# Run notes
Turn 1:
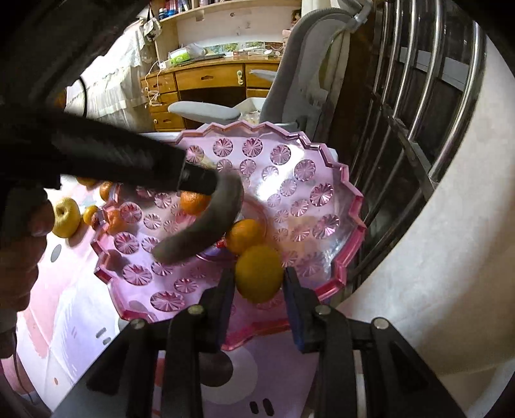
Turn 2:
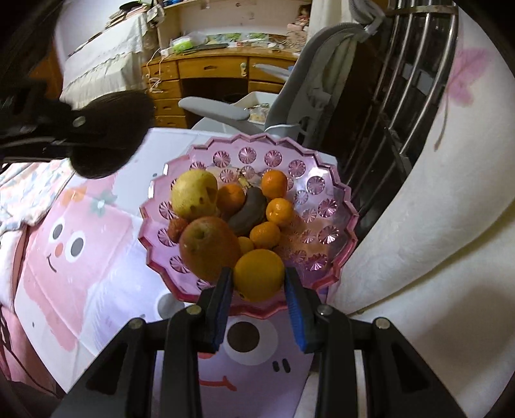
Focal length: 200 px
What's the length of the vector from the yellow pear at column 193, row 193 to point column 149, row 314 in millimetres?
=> 178
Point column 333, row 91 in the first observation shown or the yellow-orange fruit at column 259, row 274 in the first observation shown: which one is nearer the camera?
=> yellow-orange fruit at column 259, row 274 in the first observation shown
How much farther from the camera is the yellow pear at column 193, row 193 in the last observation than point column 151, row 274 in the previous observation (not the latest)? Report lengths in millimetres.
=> 69
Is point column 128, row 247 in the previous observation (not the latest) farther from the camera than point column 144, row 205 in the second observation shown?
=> No.
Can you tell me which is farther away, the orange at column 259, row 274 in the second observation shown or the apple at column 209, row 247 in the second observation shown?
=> apple
